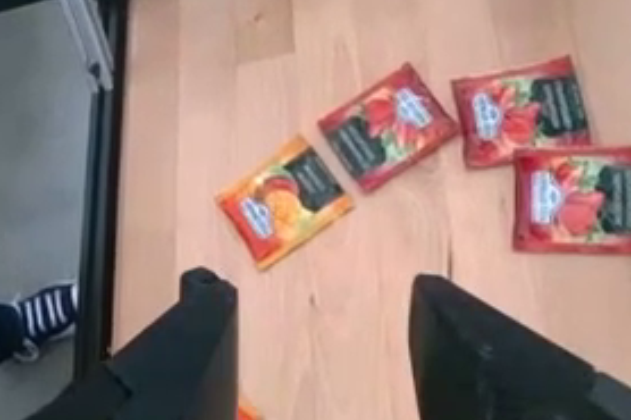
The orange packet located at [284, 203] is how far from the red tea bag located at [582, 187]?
roughly 187 mm

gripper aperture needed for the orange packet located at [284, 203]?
roughly 74 mm

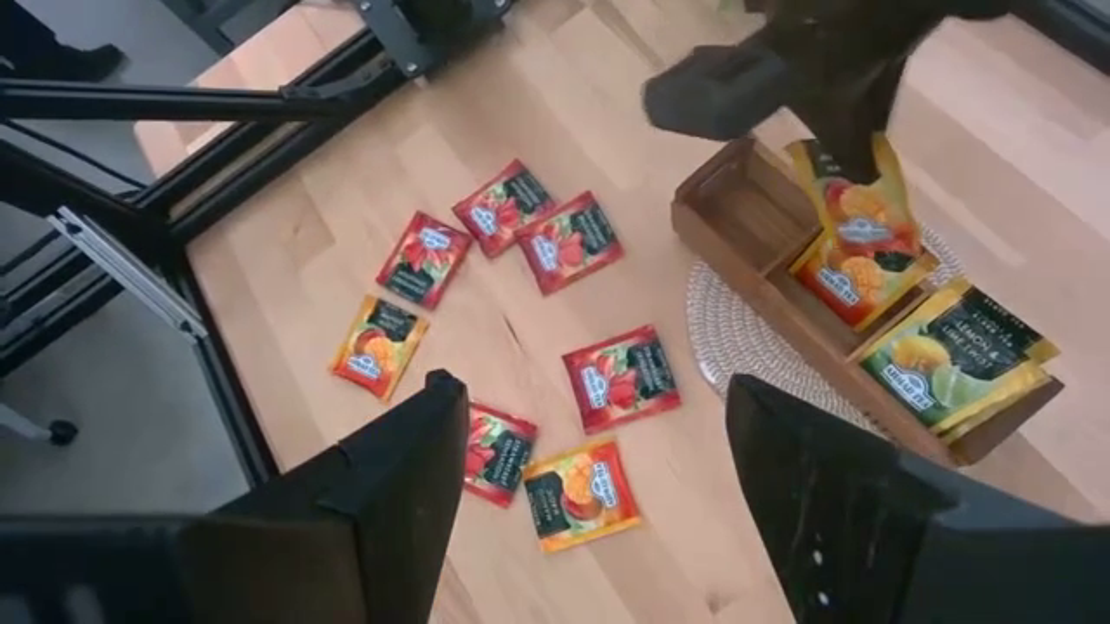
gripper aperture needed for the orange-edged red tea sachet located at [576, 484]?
roughly 72 mm

